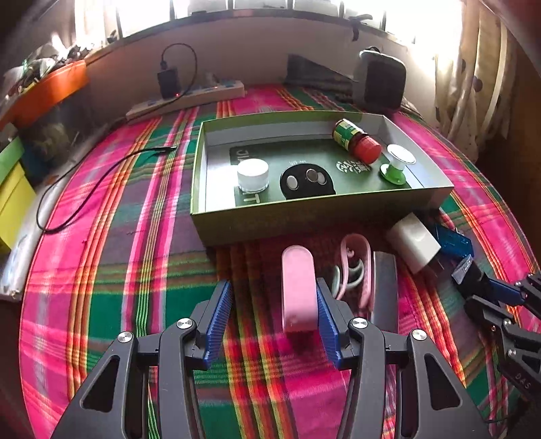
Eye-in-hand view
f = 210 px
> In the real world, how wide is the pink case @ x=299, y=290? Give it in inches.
0.7 inches
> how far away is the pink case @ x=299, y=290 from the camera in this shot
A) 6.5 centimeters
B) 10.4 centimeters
B
